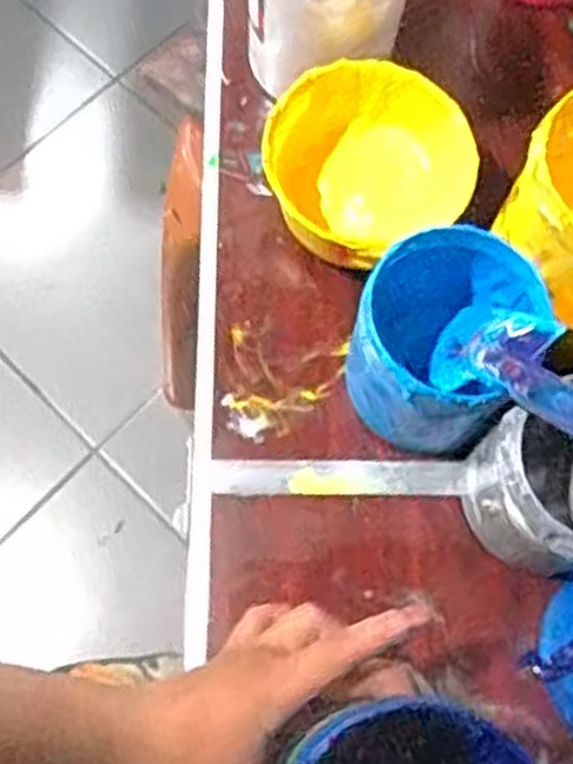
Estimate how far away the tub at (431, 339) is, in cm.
46.8
